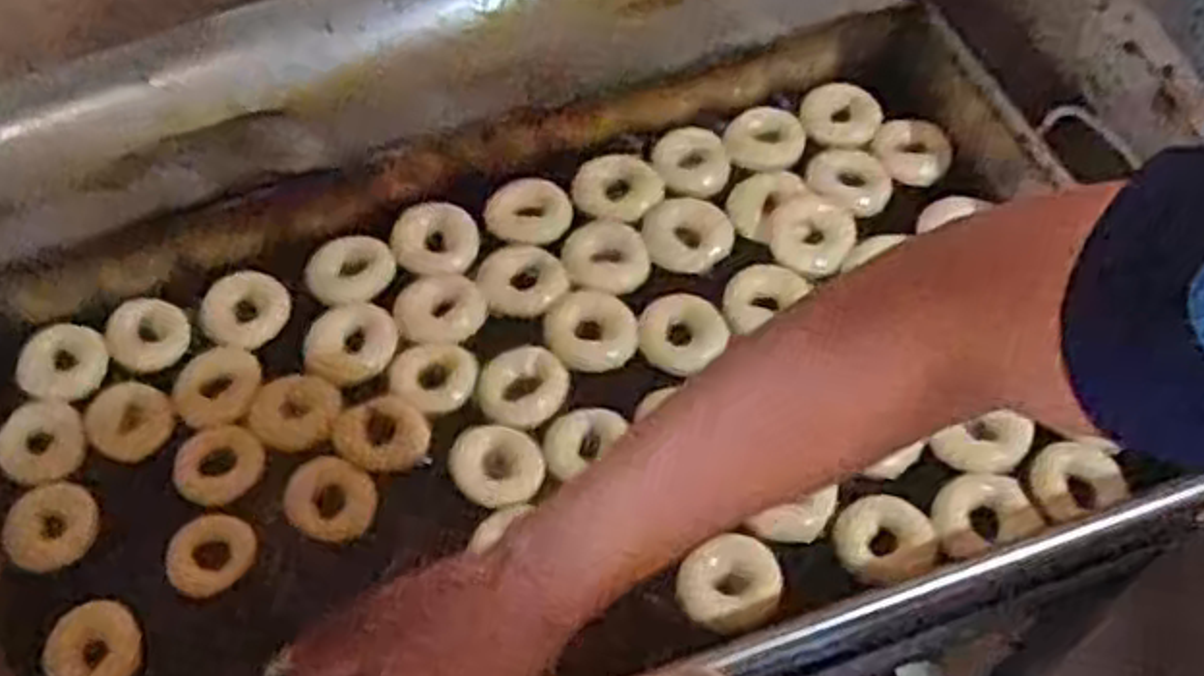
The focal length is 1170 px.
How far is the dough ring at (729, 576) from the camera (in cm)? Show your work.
Opposite edges: (675, 582), (783, 582)
True size ≈ 7.4 cm
Size in pixels = 783 - 675 = 108 px
Distance = focal length · true size / size in pixels = 1170 · 7.4 / 108 = 80.2 cm
